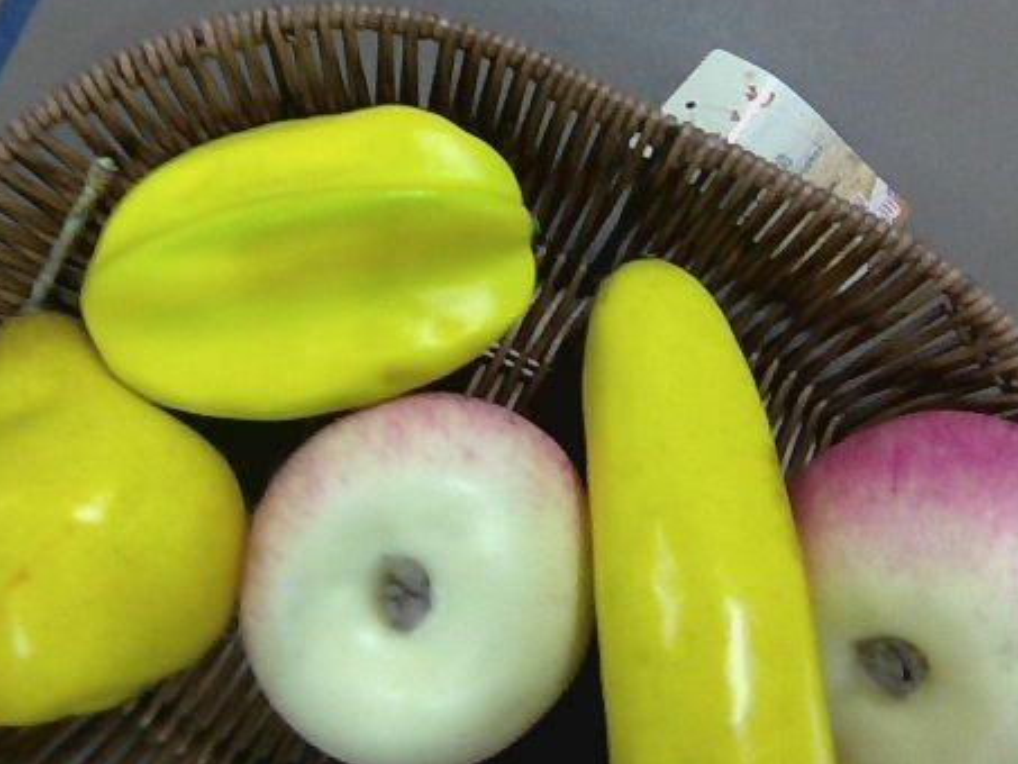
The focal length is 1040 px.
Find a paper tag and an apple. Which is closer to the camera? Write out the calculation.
Paper tag: at (731, 99), depth ≈ 28.9 cm
Apple: at (416, 578), depth ≈ 20.1 cm
Depths: 20.1 < 28.9
Closer to the camera: apple
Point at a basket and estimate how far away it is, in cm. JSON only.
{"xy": [861, 331], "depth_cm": 26.2}
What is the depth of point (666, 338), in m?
0.221
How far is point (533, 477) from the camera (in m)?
0.213
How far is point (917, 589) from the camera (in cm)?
19.7
